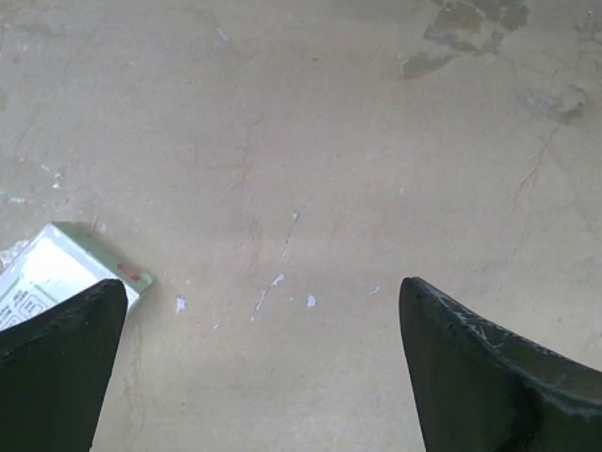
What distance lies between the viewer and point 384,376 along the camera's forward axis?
29.2cm

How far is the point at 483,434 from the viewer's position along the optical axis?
0.09 metres

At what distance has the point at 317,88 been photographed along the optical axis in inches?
11.39

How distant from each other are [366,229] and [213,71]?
0.404ft

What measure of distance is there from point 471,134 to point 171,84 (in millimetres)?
176

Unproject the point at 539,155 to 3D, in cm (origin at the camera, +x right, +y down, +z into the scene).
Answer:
(14.5, -4.3, 31.1)

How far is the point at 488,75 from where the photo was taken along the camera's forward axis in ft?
1.01

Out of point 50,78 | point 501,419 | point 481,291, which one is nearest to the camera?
point 501,419

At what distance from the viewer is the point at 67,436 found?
10.8cm

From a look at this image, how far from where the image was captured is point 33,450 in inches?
3.68

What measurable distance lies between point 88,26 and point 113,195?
0.09 meters

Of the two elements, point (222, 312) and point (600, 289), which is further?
point (600, 289)

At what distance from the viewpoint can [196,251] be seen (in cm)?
27.7

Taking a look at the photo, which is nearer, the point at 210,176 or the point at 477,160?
the point at 210,176

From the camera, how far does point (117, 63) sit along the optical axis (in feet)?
0.89

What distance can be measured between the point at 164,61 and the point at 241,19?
49 mm

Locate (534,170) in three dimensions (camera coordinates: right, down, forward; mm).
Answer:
(141, -34, 310)

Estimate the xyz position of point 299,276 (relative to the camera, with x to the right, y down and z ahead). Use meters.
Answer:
(-0.001, 0.028, 0.285)

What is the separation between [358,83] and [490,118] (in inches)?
3.31

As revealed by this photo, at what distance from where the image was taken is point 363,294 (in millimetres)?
291

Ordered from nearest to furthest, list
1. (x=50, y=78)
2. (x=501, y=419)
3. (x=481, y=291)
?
(x=501, y=419)
(x=50, y=78)
(x=481, y=291)

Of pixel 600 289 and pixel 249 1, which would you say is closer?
pixel 249 1

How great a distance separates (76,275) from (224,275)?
77mm
